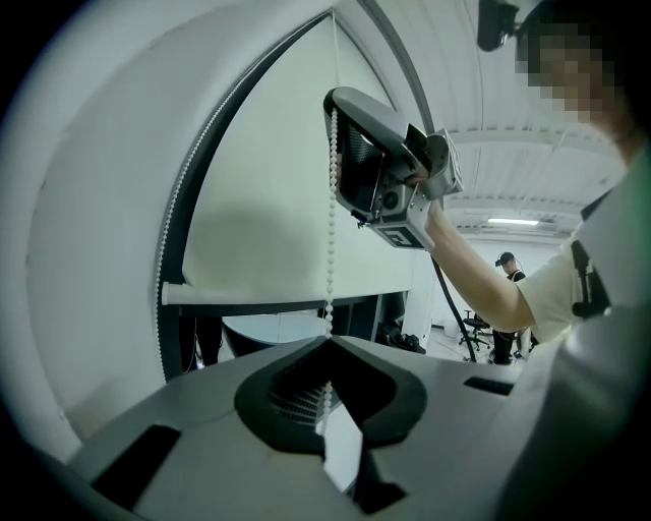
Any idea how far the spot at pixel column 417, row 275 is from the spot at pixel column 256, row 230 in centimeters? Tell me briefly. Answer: Somewhere around 130.7 cm.
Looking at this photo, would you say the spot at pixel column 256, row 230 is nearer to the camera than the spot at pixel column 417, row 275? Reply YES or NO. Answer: YES
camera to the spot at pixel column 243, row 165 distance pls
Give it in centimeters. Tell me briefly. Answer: Roughly 27.1 cm from the viewpoint.
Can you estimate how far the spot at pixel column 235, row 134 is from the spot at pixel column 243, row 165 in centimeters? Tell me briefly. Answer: Best guess: 7.2 cm.
